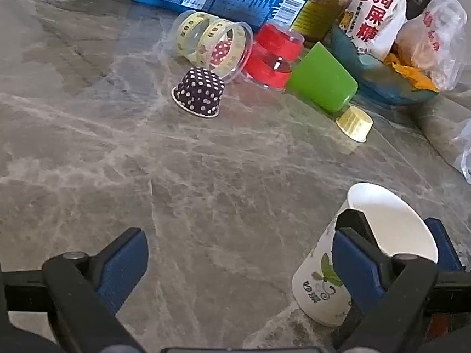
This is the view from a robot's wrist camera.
**When the green plastic cup at (322, 77) is spotted before the dark polka-dot paper liner during a straight side-to-side glance across the photo, toward which side, right or left, is the glance moving?**
left

**In the camera view, does sliding the red plastic cup at (273, 55) away from the dark polka-dot paper liner mean moving it left or right?**
right

